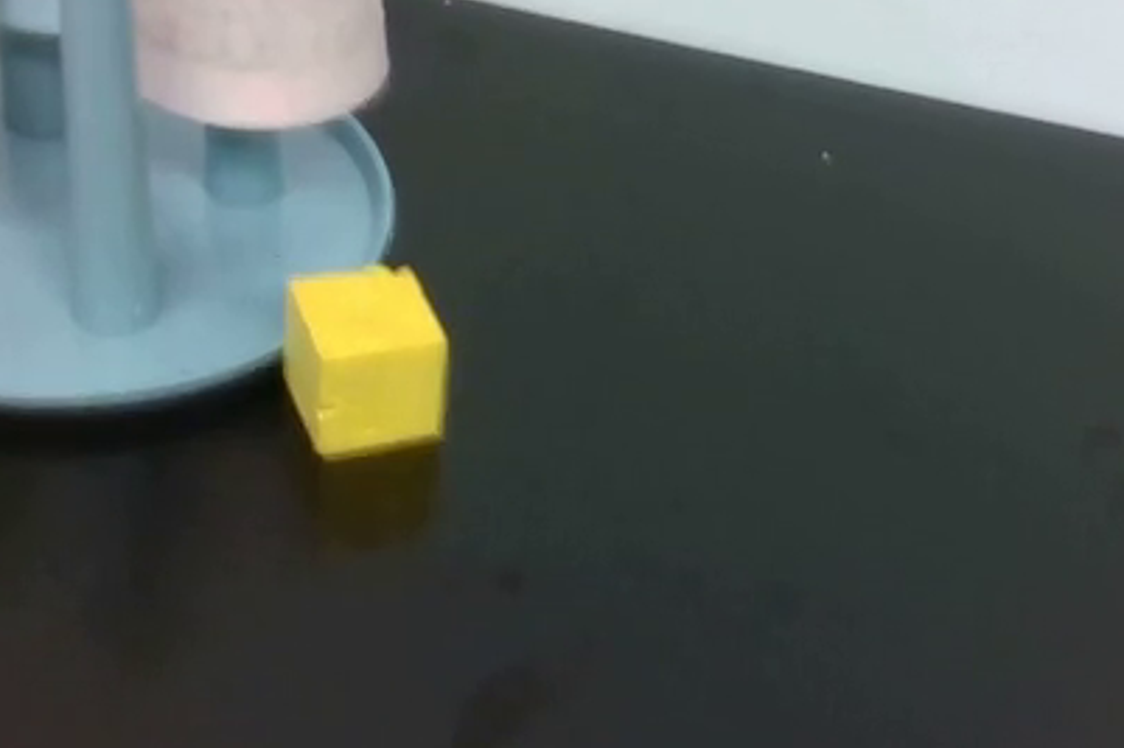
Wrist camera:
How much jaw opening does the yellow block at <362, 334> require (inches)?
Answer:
1.7 in
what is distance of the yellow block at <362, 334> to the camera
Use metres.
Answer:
0.426 m
